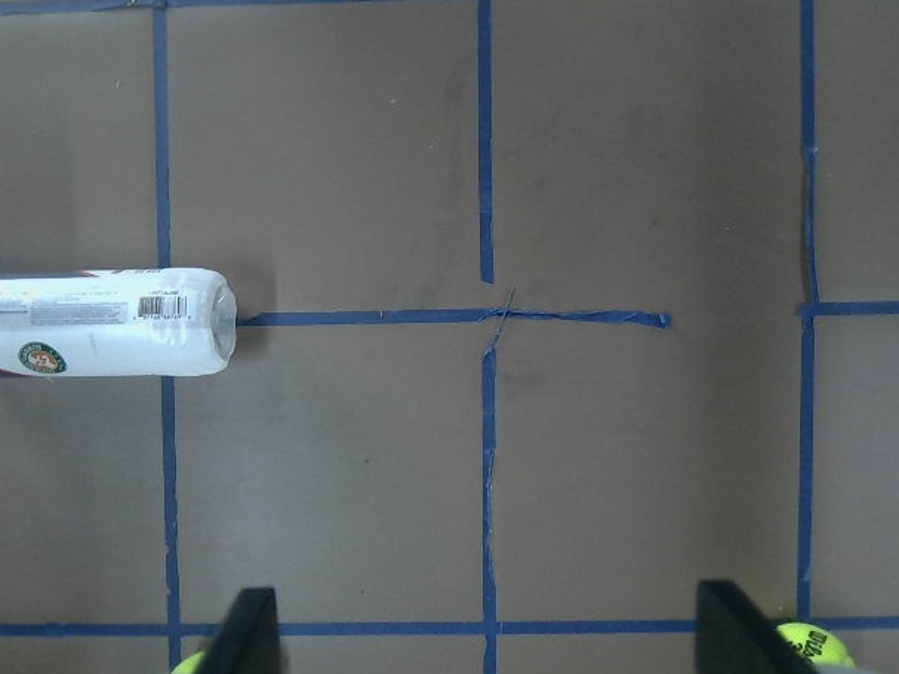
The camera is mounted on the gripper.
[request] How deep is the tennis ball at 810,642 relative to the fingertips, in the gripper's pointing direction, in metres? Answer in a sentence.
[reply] Moving straight along its axis, the tool tip reaches the level of the tennis ball at 810,642 after 0.312 metres.
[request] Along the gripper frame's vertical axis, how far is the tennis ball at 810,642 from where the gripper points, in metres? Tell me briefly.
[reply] Go 0.182 metres down.
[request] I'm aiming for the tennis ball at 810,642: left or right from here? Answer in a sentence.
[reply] In this image, the tennis ball at 810,642 sits on the gripper's right.
